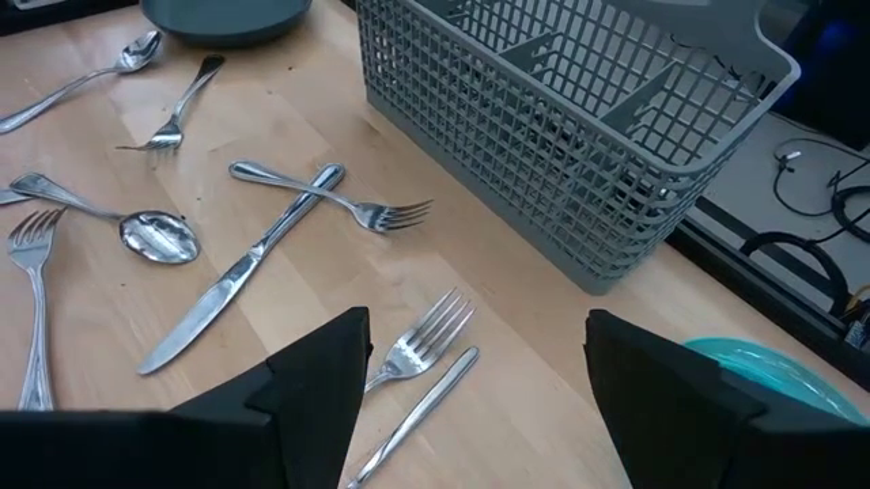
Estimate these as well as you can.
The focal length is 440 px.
Suppose you drive the end effector forward by 0.4 m. Would you still come up short of the silver utensil at pixel 378,218? (yes/no) No
From the tips of the fingers, how far is it to the knife at pixel 224,290? Roughly is fine. 0.25 m
Along the line the hand is pointing, how far ahead of the fingertips does the fork at pixel 29,243 lie? Roughly is fine. 0.20 m
